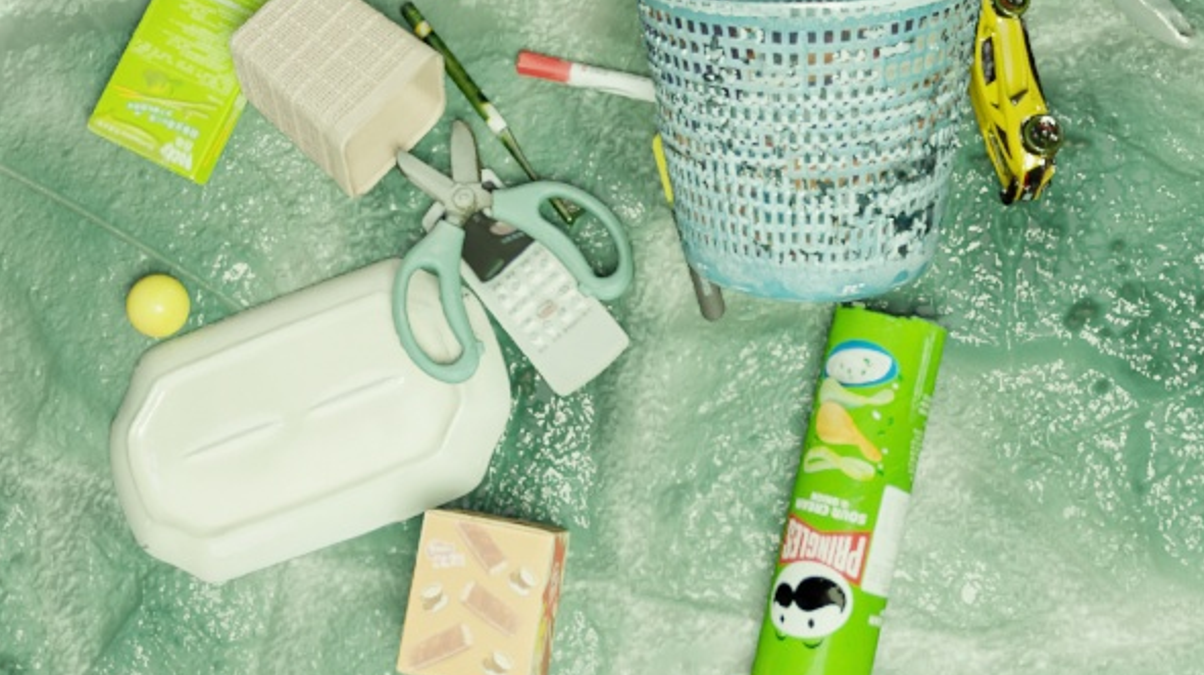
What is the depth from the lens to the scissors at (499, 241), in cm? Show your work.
Opposite edges: (404, 149), (601, 372)
Actual span parallel to the image plane ≈ 18.6 cm
Span in the image = √((601 − 404)² + (372 − 149)²) = 298 px
Focal length ≈ 1870 px
Depth = focal length × actual span / span in the image = 1870 × 18.6 / 298 = 116.7 cm
